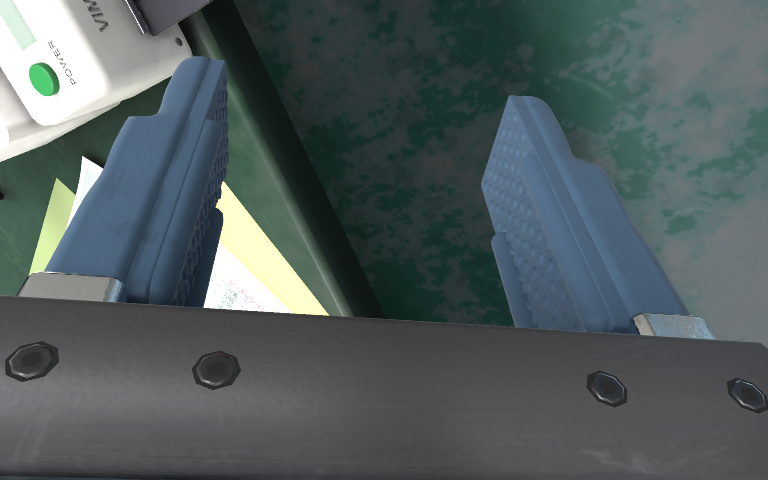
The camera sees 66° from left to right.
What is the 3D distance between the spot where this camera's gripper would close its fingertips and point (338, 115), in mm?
1085

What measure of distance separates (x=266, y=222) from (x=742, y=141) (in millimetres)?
856

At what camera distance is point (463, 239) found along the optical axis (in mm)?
1225

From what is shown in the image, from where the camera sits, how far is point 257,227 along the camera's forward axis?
0.384 meters

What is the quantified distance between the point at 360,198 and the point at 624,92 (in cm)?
56.7

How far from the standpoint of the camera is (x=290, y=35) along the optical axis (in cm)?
116.8

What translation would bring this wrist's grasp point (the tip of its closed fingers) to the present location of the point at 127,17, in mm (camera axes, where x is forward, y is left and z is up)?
(148, 125, 84)

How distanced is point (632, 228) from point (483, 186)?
54 mm

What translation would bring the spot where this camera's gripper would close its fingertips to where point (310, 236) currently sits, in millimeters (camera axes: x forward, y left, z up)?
(223, 42, -26)

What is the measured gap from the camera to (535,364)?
6.8 centimetres

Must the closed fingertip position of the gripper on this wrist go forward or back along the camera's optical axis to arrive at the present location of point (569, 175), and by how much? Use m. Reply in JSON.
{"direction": "back", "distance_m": 0.031}

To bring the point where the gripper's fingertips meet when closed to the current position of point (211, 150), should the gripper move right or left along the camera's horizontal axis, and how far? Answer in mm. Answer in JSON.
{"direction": "left", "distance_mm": 27}

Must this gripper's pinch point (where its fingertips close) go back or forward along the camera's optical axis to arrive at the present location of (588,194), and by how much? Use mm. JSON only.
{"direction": "back", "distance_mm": 36}

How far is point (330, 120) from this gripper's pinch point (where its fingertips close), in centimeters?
109.9

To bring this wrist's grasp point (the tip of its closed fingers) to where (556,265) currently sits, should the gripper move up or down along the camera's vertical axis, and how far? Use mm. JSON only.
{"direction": "down", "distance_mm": 34}

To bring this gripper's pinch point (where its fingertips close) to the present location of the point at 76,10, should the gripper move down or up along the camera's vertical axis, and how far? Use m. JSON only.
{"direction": "up", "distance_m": 0.078}

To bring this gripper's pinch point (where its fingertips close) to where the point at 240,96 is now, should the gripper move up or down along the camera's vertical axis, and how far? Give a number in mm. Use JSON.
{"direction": "up", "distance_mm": 55}

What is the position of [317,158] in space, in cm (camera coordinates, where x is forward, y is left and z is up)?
(128.1, 14.4, 17.7)

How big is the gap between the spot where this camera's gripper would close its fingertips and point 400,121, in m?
1.028

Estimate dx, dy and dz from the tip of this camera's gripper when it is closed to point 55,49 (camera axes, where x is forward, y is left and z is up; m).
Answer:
(0.128, 0.150, 0.061)
